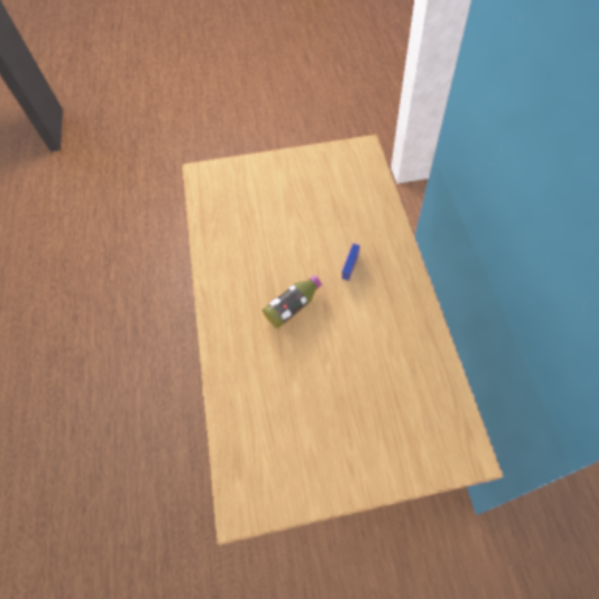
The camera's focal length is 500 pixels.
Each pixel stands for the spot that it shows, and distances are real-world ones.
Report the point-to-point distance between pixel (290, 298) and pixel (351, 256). about 18 cm
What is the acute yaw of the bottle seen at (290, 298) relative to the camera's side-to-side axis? about 42 degrees
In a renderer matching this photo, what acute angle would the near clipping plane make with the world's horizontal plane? about 30 degrees
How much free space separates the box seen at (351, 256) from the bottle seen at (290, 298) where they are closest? about 5 cm
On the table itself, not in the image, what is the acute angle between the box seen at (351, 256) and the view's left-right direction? about 69 degrees
